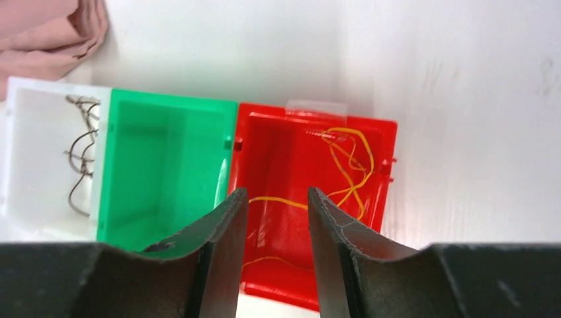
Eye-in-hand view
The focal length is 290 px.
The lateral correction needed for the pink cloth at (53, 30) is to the left.
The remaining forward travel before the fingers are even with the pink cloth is 236 millimetres.
